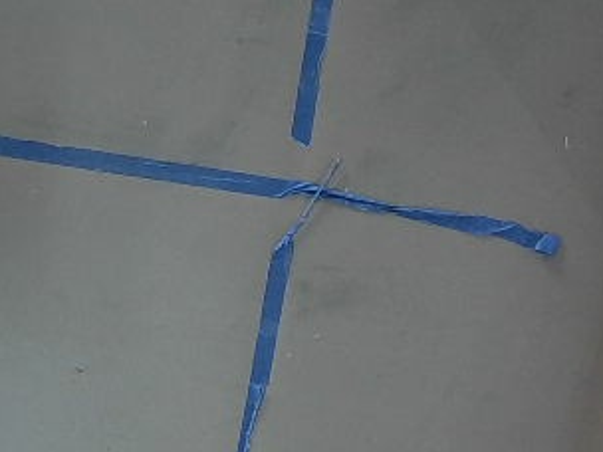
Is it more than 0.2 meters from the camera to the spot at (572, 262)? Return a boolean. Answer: True
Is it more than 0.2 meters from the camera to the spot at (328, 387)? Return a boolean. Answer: True
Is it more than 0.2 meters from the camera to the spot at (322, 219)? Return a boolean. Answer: True
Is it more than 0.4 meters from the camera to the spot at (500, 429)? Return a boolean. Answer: True
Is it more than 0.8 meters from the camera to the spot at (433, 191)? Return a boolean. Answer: False
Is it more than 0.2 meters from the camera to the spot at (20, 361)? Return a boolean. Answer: True
